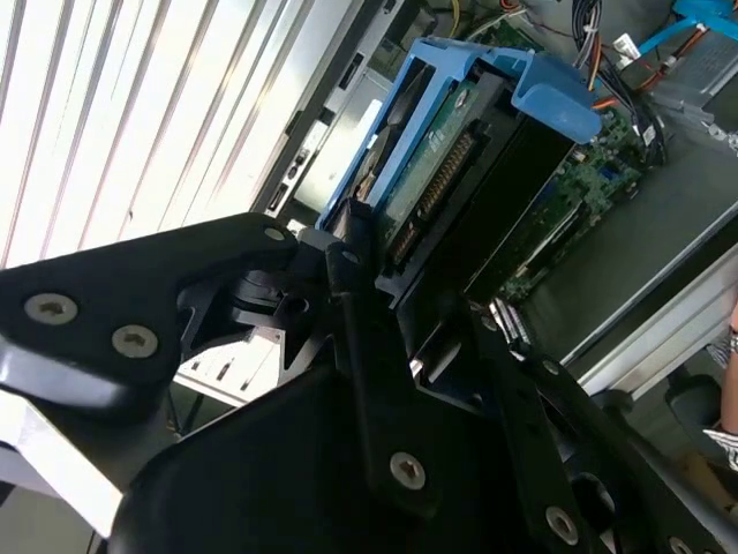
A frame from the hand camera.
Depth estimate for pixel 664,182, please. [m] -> 0.476 metres
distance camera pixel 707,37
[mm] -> 382 millimetres
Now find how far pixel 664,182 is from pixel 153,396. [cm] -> 54.8 centimetres
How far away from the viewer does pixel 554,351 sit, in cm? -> 47.9 centimetres
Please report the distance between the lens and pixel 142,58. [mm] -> 471 millimetres
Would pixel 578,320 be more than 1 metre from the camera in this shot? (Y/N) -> N
